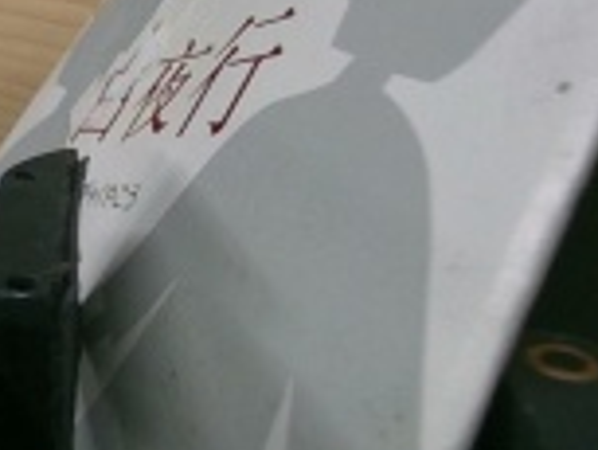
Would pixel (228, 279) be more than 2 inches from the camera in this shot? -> Yes
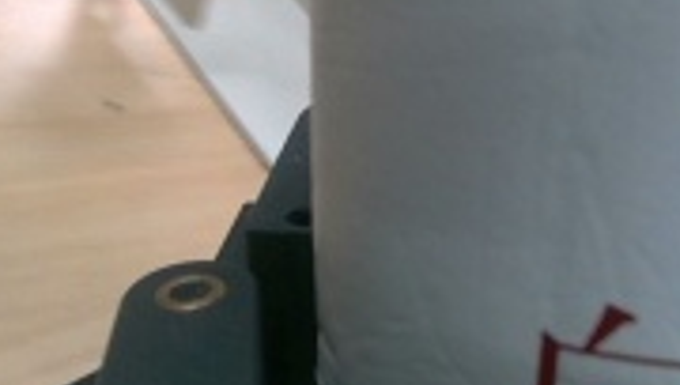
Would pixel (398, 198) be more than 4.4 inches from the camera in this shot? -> No
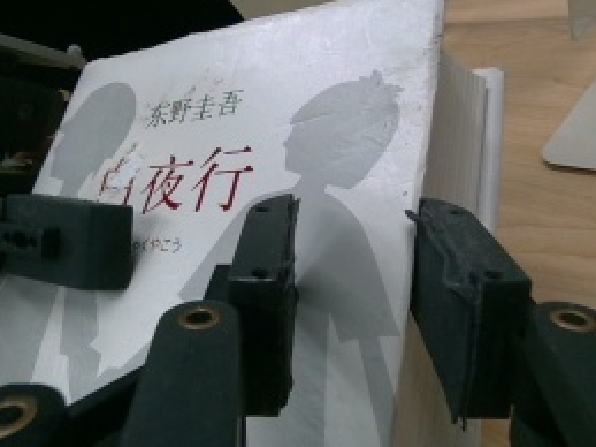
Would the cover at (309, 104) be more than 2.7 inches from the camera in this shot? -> Yes
